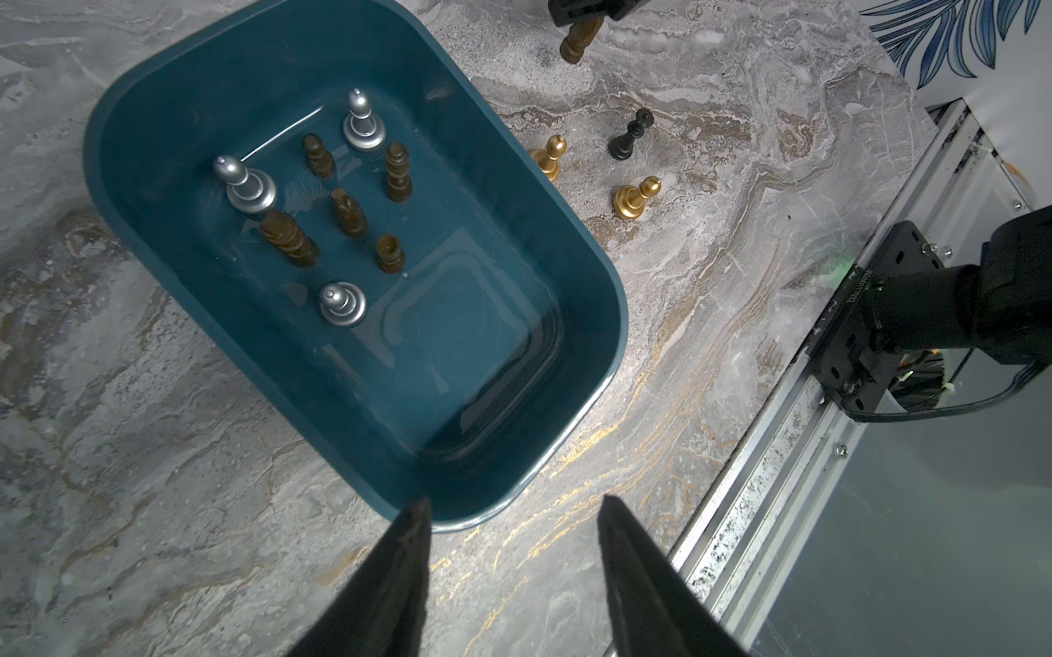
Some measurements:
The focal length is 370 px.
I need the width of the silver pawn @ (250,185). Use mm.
22 millimeters or so.
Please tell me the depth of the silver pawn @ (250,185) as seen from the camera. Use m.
0.201 meters from the camera.
